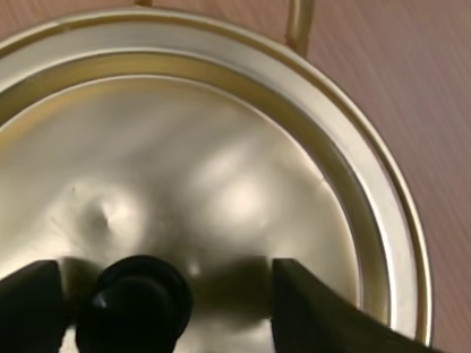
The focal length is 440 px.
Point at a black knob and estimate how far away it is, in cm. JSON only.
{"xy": [134, 317], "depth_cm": 10.8}
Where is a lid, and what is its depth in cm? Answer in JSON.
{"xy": [109, 136], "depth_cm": 13.5}
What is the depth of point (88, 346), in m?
0.11
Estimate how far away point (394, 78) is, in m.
0.21
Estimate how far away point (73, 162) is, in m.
0.13
